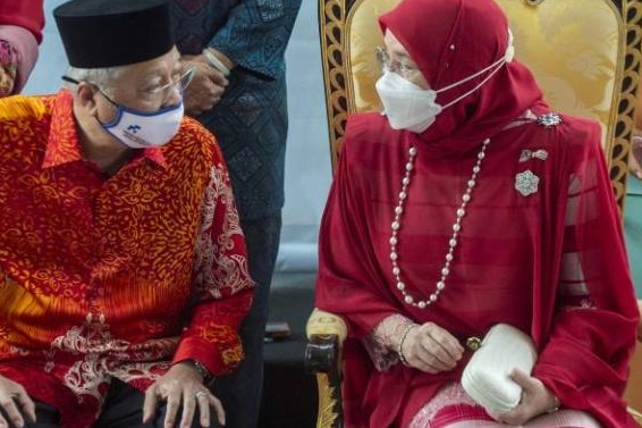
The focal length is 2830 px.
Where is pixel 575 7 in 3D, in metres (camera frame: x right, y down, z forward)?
(0.53, -0.43, 5.86)

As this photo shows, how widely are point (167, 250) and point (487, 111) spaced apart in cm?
67

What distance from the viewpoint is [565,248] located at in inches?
209

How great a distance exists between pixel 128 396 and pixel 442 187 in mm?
713

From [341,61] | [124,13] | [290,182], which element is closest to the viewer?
[124,13]

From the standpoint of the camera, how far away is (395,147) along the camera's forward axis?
5478mm

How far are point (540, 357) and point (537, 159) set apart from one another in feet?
1.26

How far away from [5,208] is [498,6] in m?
1.00

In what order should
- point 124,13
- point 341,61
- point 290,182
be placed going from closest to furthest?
point 124,13 < point 341,61 < point 290,182

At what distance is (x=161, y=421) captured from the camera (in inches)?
202

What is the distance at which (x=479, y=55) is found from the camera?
5144 mm

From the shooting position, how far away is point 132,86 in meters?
5.08

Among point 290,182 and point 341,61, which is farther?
point 290,182

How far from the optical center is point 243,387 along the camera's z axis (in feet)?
21.8

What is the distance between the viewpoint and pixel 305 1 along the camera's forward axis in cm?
800

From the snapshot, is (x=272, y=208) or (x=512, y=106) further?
(x=272, y=208)

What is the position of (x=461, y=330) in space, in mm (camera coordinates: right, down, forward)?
(266, 221, 5371)

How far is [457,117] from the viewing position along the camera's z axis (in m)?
5.24

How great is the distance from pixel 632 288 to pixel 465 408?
409 millimetres

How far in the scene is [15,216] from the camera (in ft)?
17.4

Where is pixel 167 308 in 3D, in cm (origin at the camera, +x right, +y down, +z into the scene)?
(-30, 18, 549)

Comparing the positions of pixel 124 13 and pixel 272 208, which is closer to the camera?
pixel 124 13

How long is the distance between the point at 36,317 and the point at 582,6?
1.34 metres
